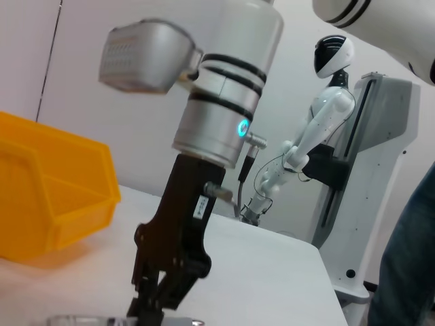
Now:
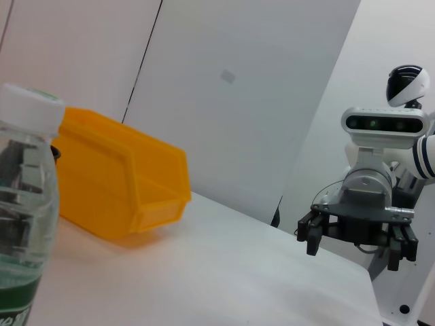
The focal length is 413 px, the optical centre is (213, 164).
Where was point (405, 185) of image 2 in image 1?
[340, 154]
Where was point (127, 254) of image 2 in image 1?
[47, 277]
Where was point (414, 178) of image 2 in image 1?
[348, 146]
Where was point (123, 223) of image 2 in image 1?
[37, 241]
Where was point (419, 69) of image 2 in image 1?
[343, 38]
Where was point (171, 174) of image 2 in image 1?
[94, 174]
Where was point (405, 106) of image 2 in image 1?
[333, 76]
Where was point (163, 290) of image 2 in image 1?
[94, 316]
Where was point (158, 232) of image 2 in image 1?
[86, 242]
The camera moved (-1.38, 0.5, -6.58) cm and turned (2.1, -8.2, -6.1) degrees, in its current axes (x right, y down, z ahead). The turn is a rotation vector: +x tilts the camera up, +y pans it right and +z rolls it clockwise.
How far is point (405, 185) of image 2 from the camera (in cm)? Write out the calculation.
In image 1: (340, 154)
Lens distortion: small
With the camera's turn undone = (340, 154) rotated by (-2.1, 8.2, 6.1) degrees = (408, 187)
Disparity in x = 408 - 405 = 3 px, too small to triangulate
Depth ~ 197.0 cm
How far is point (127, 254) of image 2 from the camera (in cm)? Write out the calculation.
In image 1: (47, 277)
Lens distortion: small
With the camera's turn undone = (47, 277) rotated by (-2.1, 8.2, 6.1) degrees = (100, 273)
Disparity in x = 100 - 127 = -27 px
Pixels from centre = 100 - 213 = -113 px
Depth = (focal length * move right - pixels from centre * move ahead) / disparity = (413 * (-1.38) - (-113) * (-6.58)) / (-27) = (-569.94 - 743.54) / (-27) = -1313.48 / (-27) = 48.6 cm
